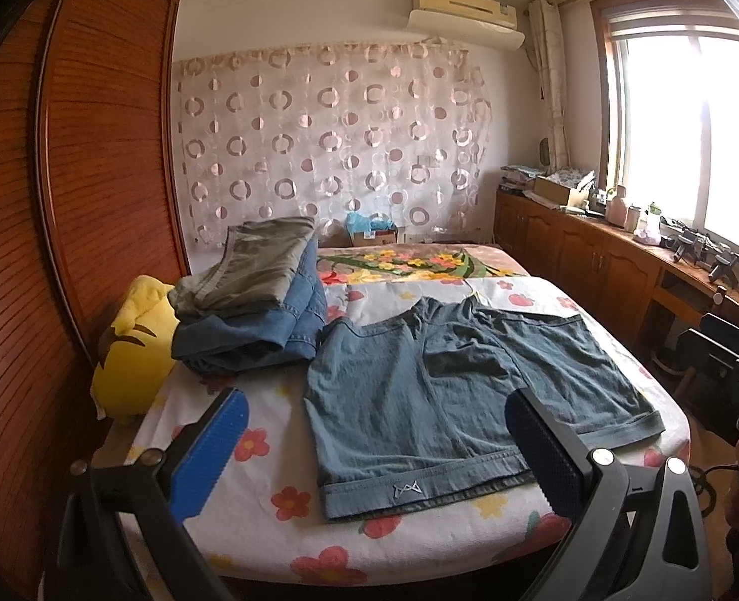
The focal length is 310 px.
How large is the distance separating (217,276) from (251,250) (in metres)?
0.07

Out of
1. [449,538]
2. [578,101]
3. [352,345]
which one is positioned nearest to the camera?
[449,538]

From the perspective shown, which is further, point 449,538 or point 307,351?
point 307,351

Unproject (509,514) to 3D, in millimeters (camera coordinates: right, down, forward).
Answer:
(115, 177, 190)

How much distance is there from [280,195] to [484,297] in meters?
1.83

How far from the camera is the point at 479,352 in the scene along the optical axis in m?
0.36

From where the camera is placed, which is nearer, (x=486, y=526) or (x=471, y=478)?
(x=486, y=526)

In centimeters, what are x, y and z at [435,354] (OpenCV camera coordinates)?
(8.2, 6.6, 37.1)

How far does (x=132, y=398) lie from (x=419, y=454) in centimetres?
54.6

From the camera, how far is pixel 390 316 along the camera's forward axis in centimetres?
48.1

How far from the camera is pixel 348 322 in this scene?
1.295 feet

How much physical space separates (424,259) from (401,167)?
0.94 metres

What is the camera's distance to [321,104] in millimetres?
1745

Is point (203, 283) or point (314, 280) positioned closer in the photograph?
point (203, 283)

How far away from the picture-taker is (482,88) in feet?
5.83

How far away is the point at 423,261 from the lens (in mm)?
1448

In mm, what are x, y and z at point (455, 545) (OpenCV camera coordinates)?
(65, 187, 174)

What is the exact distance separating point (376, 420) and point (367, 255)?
4.110 ft

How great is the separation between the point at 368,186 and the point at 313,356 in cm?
193.4

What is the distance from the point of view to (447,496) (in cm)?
21.4

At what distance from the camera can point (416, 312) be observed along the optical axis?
17.82 inches

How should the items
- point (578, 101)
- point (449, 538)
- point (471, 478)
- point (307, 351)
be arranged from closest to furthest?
1. point (449, 538)
2. point (471, 478)
3. point (307, 351)
4. point (578, 101)

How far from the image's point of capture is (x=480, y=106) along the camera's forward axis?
1.84 m
